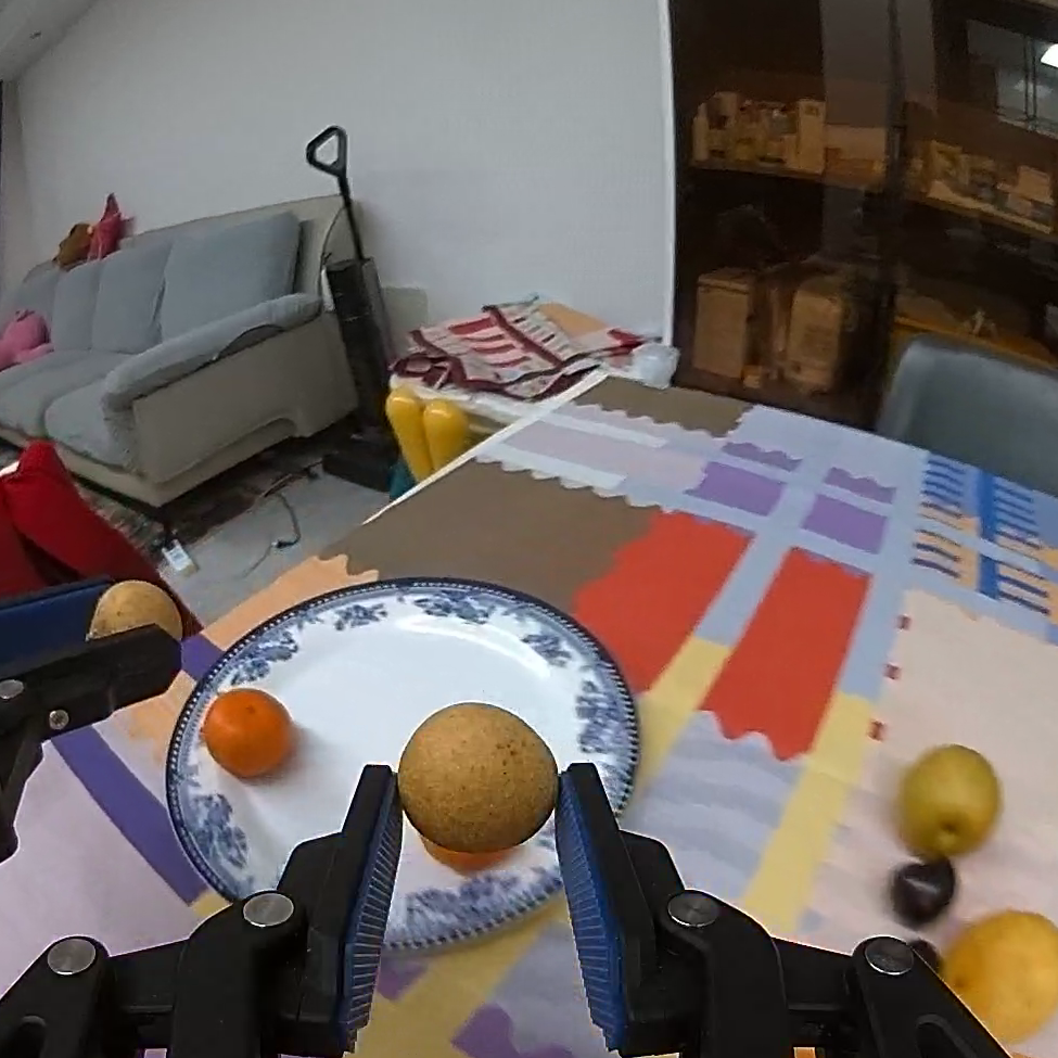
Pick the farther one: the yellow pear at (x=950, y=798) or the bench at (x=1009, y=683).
The bench, by depth.
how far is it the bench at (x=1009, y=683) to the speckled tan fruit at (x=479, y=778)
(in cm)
Approximately 35.4 cm.
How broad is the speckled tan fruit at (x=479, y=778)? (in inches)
My estimate is 1.1 in.
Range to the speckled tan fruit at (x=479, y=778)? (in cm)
Its depth is about 10.7 cm.
